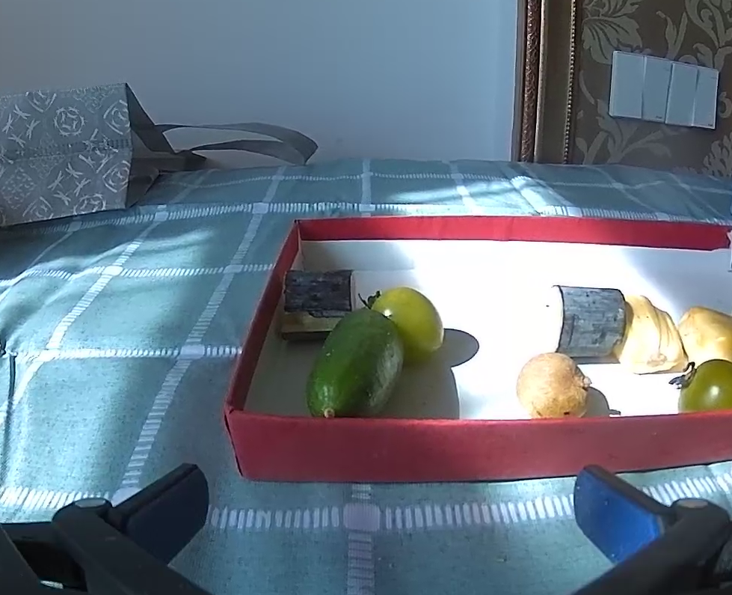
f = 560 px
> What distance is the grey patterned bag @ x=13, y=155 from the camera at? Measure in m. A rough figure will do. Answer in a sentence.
The grey patterned bag @ x=13, y=155 has a depth from the camera of 0.44m.
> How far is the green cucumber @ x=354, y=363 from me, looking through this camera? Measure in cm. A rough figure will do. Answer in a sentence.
From the lens, the green cucumber @ x=354, y=363 is about 19cm away.
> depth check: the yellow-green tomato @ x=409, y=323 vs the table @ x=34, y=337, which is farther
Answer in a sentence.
Of the yellow-green tomato @ x=409, y=323 and the table @ x=34, y=337, the more remote from the camera is the table.
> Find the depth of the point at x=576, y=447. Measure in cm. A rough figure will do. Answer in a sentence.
The point at x=576, y=447 has a depth from the camera of 18cm.
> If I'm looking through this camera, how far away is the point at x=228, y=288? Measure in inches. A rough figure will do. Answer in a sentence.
Along the camera's viewing axis, the point at x=228, y=288 is 13in out.
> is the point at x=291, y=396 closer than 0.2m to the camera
No.
